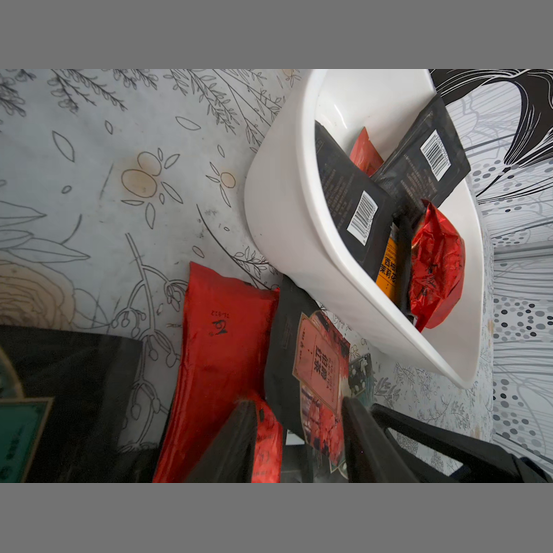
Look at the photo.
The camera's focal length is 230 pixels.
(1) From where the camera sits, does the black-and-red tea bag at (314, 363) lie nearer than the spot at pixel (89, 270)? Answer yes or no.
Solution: no
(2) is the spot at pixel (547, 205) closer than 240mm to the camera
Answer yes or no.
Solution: no
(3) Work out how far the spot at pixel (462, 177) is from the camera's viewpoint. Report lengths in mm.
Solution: About 189mm.
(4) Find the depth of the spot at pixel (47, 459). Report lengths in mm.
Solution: Estimated at 81mm.
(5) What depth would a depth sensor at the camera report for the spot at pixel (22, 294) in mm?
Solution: Looks like 83mm.
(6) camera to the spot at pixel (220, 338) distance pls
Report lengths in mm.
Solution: Around 100mm.
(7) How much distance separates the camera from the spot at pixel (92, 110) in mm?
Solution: About 97mm from the camera.
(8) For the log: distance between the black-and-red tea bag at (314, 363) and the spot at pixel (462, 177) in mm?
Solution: ~196mm
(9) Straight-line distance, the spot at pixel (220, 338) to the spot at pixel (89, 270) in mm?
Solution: Just about 54mm.
